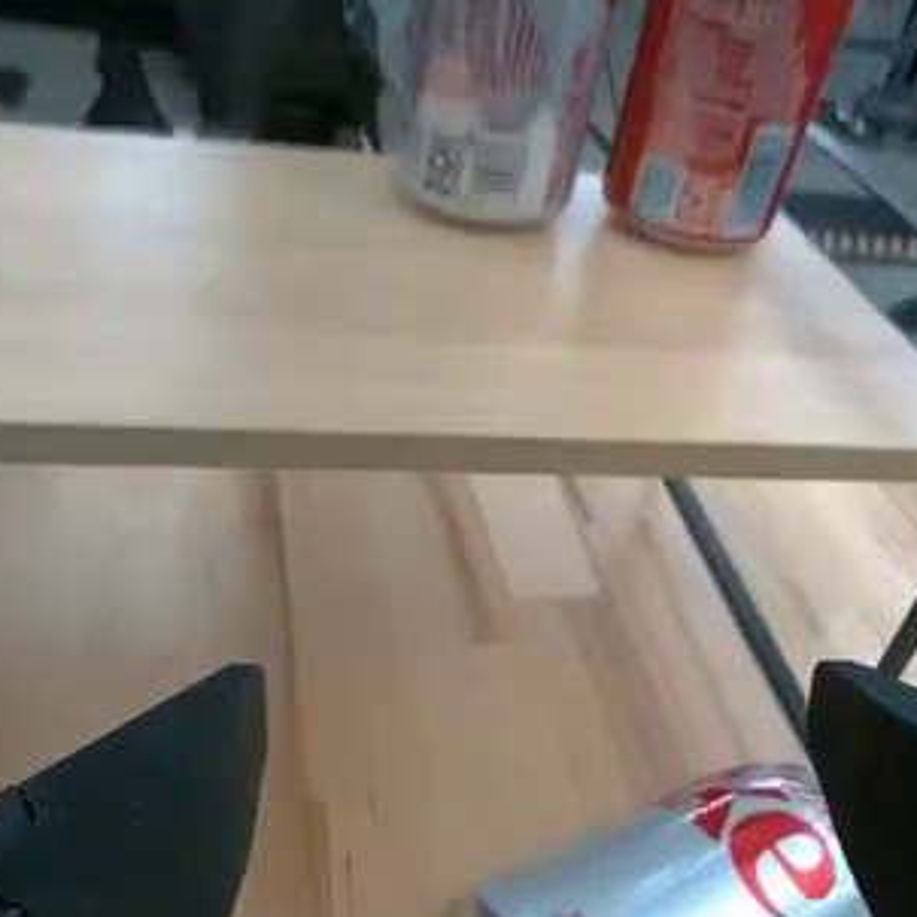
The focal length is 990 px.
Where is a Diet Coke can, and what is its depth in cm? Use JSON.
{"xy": [502, 31], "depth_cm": 30.8}
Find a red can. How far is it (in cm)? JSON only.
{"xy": [739, 31], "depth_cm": 30.5}
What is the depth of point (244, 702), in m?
0.096
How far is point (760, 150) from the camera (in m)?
0.329
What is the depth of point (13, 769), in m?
0.318
